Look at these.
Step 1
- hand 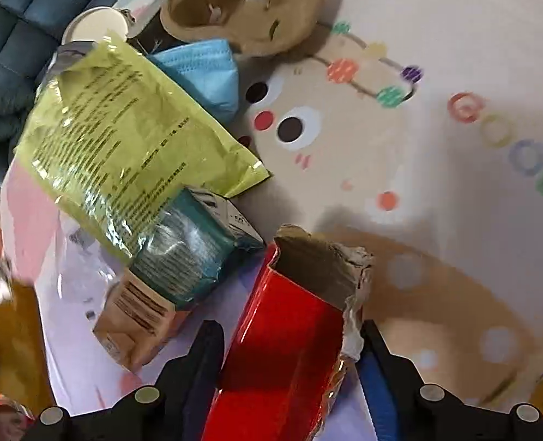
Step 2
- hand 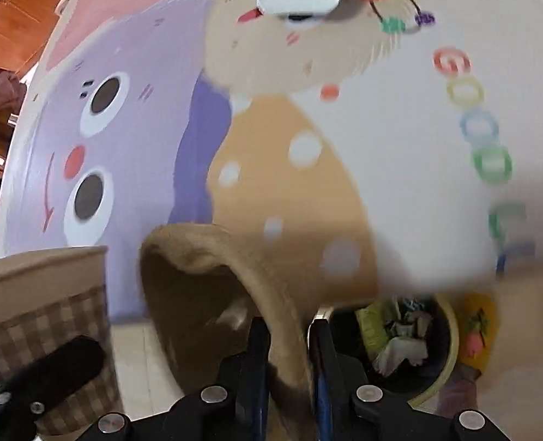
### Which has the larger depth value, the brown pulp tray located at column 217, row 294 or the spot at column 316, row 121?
The spot at column 316, row 121.

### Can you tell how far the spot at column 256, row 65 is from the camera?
About 23.2 centimeters.

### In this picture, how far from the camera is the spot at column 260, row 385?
About 7.9 centimeters.

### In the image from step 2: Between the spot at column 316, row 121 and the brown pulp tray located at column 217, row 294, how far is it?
About 11.7 centimeters.

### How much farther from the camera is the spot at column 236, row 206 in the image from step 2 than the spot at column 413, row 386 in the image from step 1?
13.0 centimeters.

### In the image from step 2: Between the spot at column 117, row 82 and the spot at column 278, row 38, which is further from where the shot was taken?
The spot at column 117, row 82.

